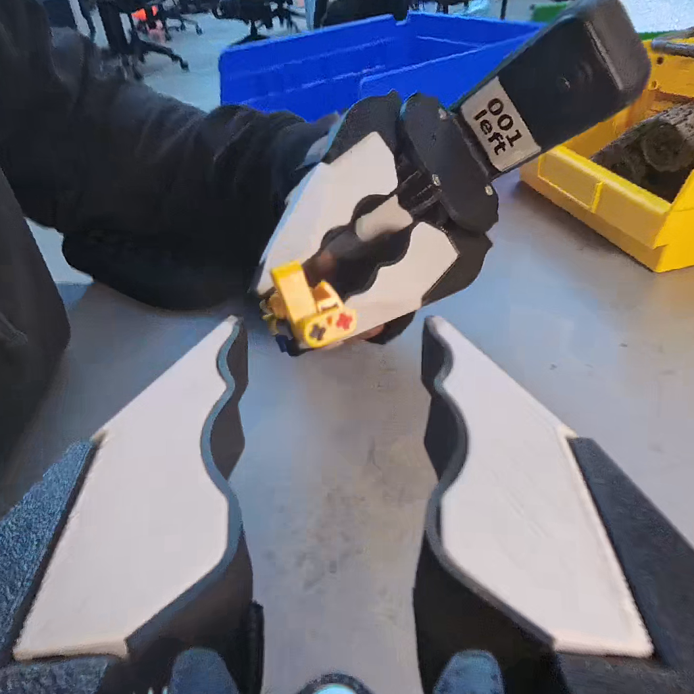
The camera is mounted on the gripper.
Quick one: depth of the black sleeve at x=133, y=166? Approx. 35.4 cm.
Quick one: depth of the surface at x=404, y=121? Approx. 24.5 cm.
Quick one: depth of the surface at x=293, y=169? Approx. 32.5 cm.
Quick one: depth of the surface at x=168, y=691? Approx. 6.4 cm.
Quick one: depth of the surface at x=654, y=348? Approx. 31.4 cm.
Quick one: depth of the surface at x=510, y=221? Approx. 45.2 cm.
